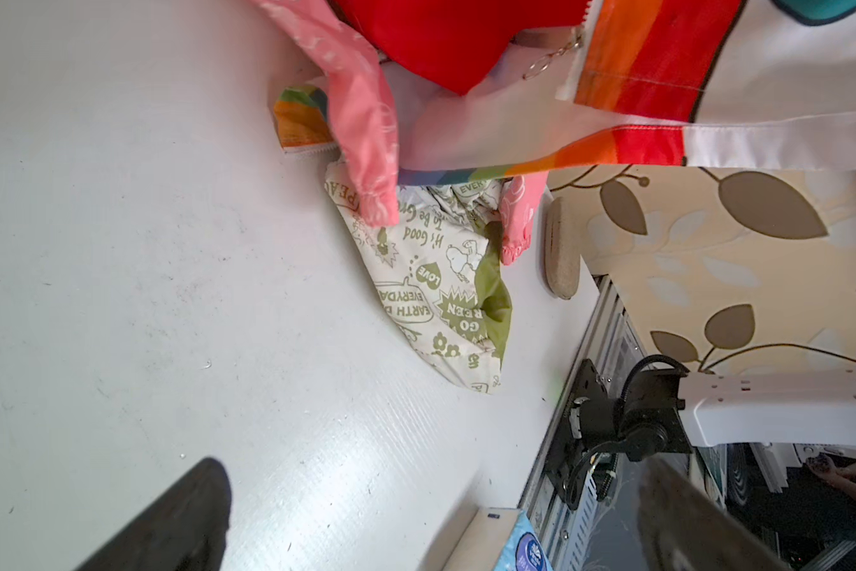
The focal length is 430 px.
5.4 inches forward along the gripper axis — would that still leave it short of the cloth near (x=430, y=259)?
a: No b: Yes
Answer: b
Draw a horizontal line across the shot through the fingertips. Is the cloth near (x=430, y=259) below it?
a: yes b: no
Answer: b
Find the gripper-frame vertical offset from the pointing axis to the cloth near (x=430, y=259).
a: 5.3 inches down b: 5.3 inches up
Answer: a
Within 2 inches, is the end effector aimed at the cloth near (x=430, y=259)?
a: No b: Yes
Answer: a
